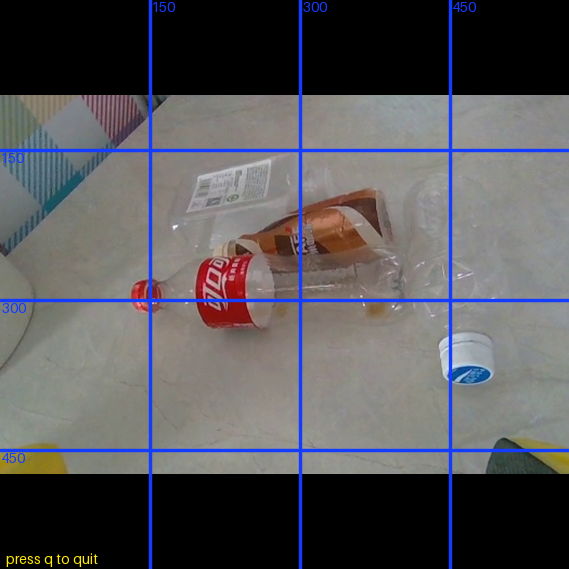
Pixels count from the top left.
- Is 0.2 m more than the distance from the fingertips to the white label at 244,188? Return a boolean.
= false
